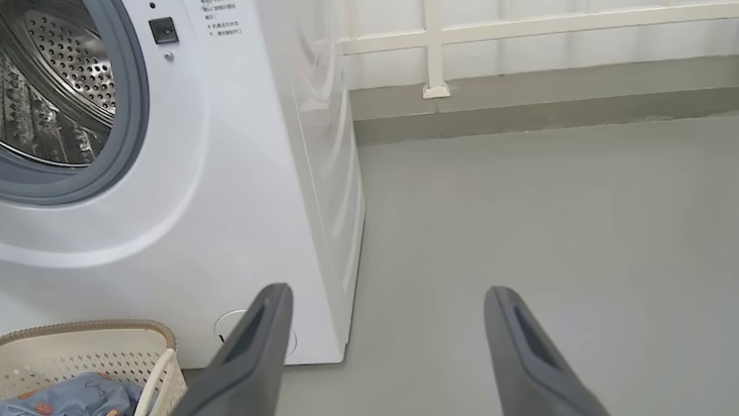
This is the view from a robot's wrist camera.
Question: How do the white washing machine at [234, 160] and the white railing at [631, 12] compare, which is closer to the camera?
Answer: white washing machine

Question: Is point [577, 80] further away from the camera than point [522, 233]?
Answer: yes

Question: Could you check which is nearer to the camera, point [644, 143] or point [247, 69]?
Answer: point [247, 69]

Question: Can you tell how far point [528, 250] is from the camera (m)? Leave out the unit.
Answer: 0.779

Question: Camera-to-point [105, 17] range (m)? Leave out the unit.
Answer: 0.424

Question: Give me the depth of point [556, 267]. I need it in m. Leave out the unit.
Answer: 0.730

